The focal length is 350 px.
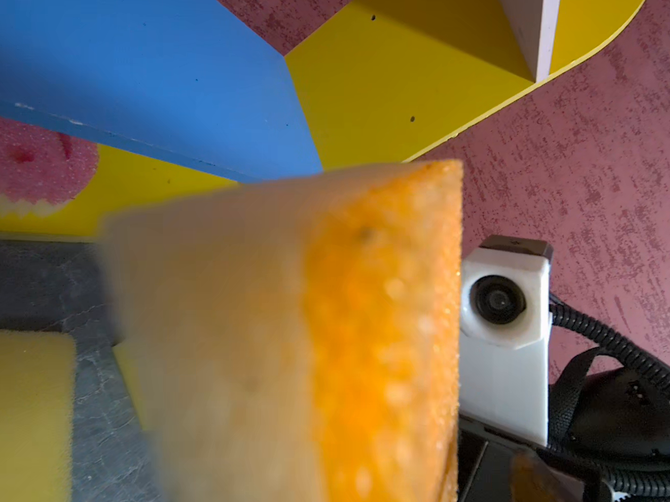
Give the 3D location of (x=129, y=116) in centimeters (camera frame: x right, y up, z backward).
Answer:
(-12.6, 7.8, -23.8)

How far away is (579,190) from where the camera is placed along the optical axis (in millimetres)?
594

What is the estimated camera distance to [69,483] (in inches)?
9.19

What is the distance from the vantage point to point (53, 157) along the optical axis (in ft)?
0.950

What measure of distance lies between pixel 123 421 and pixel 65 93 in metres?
0.225

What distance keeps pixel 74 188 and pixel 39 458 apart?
0.582 ft

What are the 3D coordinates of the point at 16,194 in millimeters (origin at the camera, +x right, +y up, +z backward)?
(-216, 35, -268)

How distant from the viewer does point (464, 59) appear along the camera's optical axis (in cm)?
36.9

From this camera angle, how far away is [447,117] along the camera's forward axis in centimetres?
37.7

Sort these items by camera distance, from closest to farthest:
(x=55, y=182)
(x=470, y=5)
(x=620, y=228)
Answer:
(x=55, y=182), (x=470, y=5), (x=620, y=228)

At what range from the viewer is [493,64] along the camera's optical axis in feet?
1.159

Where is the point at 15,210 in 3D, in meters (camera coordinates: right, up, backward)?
(-0.226, 0.025, -0.278)

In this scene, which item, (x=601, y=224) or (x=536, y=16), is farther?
(x=601, y=224)

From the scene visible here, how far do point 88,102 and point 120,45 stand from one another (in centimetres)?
6.1

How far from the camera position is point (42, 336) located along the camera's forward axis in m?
0.256

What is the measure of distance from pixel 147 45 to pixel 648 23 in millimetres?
752

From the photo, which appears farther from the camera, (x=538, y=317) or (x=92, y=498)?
(x=92, y=498)

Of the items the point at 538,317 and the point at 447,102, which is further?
the point at 447,102

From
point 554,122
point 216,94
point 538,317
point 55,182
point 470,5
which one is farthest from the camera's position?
point 554,122

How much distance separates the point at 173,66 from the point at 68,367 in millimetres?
219

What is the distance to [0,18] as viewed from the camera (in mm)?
197

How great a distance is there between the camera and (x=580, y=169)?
0.594 metres

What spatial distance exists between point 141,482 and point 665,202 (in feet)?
2.601
